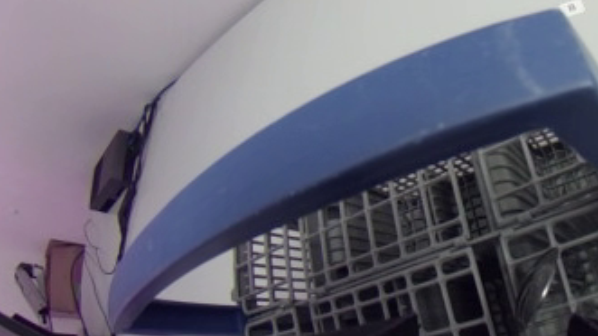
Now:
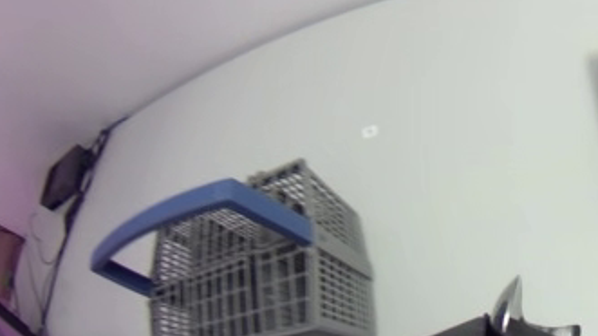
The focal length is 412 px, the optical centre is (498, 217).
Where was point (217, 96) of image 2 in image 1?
[294, 15]
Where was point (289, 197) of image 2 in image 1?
hidden
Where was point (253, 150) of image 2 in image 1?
[371, 66]
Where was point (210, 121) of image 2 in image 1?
[290, 48]
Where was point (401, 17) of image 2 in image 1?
out of view
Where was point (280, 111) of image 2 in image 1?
[403, 5]
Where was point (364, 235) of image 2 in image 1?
out of view
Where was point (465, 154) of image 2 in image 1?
out of view
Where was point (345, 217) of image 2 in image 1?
out of view
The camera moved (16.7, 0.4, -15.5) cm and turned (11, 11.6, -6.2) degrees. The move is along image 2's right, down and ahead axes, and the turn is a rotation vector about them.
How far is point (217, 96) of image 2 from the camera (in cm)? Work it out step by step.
Same point in image 1: (294, 15)
Lens distortion: too large to triangulate
Estimated depth ≈ 57.3 cm
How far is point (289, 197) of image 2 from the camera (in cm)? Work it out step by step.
Same point in image 1: hidden, so can't triangulate
Estimated depth ≈ 31.3 cm
